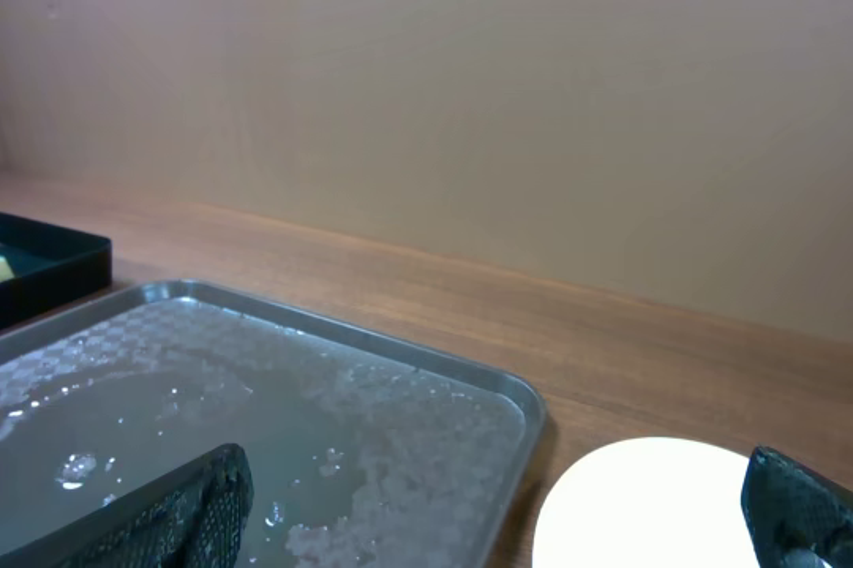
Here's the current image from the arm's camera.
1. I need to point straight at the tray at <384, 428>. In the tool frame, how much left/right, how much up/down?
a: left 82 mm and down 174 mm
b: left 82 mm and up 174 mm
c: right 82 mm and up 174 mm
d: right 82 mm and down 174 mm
a
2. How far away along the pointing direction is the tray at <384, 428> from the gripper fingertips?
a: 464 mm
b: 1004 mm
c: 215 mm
c
